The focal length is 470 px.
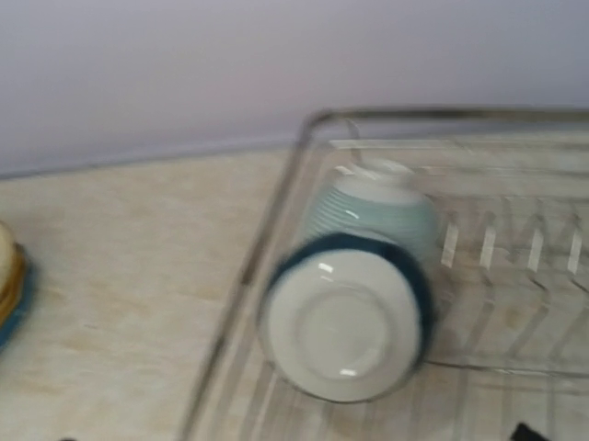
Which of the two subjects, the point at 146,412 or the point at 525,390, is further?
the point at 146,412

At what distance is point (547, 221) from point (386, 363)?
25.5cm

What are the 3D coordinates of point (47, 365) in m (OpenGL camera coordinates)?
(-0.242, -0.144, -0.426)

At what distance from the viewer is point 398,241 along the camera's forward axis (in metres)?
0.32

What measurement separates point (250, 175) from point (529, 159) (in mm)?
314

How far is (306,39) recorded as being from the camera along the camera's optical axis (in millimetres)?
498

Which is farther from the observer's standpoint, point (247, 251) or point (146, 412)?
point (247, 251)

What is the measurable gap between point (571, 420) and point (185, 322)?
33.0 centimetres

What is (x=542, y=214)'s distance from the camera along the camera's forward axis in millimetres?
413

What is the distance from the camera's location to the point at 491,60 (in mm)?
478

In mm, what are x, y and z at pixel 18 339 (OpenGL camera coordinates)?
(-293, -128, -457)

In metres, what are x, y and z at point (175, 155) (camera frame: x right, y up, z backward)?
(-0.157, 0.090, -0.631)

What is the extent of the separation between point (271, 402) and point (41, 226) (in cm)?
41.7

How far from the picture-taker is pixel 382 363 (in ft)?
0.82

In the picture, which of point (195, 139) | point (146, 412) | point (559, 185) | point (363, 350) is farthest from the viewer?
point (195, 139)

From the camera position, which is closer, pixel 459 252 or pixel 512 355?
pixel 512 355

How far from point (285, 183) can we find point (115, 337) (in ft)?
0.75

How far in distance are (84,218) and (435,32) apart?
47.6 cm

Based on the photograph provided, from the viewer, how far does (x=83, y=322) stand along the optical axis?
0.45 m

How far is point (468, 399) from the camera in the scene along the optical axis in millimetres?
317

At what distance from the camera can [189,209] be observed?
0.54 meters

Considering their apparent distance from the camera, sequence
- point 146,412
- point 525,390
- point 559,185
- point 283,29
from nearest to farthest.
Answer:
point 525,390, point 146,412, point 559,185, point 283,29

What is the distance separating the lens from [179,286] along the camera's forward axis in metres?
0.46
